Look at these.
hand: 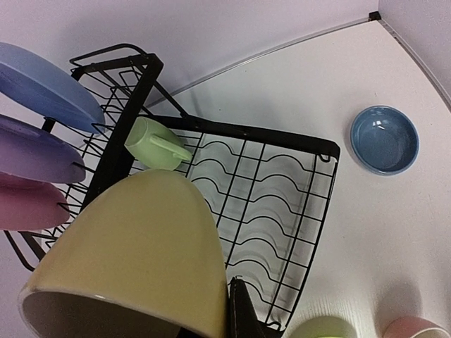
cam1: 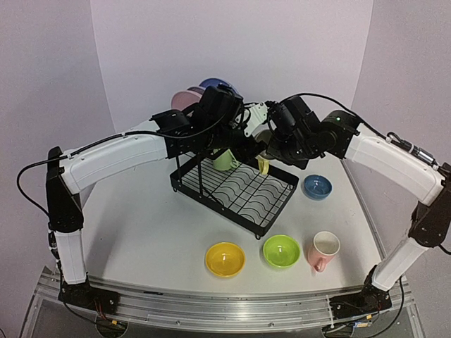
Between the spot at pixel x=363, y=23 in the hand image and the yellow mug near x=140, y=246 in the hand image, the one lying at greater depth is the spot at pixel x=363, y=23 in the hand image.
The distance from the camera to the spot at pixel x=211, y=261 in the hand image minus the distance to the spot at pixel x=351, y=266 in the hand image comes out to -22 centimeters.
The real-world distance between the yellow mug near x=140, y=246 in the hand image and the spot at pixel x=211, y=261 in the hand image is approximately 3 centimeters.
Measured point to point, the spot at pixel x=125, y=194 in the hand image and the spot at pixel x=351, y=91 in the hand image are 44 centimeters apart.
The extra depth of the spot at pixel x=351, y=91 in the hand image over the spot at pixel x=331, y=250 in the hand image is 7 centimeters.
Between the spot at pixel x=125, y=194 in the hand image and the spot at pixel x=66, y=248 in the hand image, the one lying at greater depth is the spot at pixel x=125, y=194 in the hand image.
